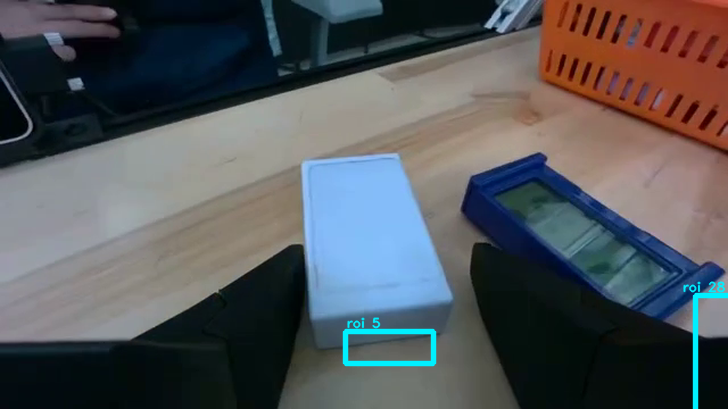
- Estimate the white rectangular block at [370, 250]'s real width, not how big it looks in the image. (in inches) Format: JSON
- {"answer_in": 1.3}
